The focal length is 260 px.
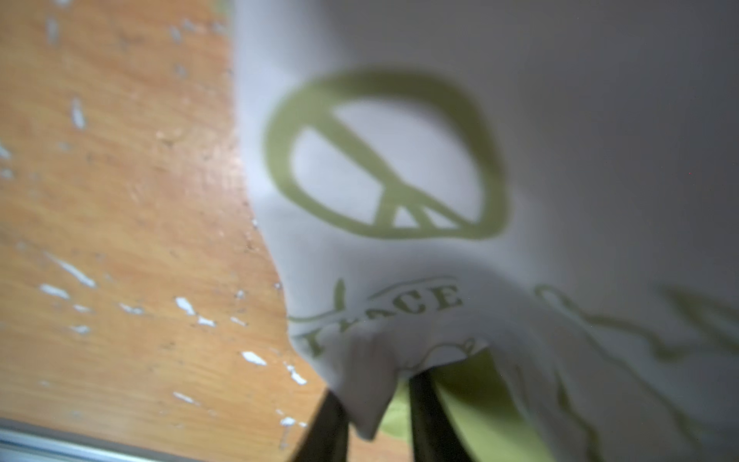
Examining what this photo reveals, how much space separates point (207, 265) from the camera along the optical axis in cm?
7.7

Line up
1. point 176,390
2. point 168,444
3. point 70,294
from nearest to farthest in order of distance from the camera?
point 70,294
point 176,390
point 168,444

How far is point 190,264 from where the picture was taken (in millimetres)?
77

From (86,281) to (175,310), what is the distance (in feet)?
0.089

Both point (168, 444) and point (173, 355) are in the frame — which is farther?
point (168, 444)

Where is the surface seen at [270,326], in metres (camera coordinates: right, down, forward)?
(-0.036, 0.031, 0.088)

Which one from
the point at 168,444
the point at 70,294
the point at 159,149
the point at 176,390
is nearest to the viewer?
the point at 159,149

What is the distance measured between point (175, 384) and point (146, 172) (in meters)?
0.088

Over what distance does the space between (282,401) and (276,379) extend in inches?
0.55

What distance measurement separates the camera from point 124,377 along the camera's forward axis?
106 millimetres

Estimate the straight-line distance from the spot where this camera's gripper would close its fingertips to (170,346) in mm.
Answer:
75

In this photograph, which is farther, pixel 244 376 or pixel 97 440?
pixel 97 440

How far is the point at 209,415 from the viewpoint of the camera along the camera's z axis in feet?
0.382

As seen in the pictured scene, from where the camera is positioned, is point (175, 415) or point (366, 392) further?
point (175, 415)

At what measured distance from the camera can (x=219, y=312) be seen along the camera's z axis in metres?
0.086

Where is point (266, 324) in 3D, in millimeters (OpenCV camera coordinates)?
(-37, 31, 88)

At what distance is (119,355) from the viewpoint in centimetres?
9.9

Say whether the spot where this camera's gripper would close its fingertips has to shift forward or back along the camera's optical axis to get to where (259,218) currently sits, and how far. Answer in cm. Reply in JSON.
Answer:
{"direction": "back", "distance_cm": 2.6}

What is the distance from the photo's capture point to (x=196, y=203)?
68 mm

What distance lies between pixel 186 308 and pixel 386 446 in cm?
10.8

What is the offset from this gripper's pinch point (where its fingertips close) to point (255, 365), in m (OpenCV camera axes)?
(-0.045, -0.001, 0.004)

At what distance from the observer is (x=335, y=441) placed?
6.6 cm

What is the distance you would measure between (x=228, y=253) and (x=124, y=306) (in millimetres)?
47

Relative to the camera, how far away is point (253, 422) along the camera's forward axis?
118 millimetres

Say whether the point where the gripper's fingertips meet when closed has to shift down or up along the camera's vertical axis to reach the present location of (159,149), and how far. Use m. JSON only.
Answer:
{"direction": "up", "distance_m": 0.068}

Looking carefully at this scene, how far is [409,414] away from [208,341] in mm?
73

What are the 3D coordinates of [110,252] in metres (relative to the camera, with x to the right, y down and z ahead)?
(-0.079, 0.007, 0.076)
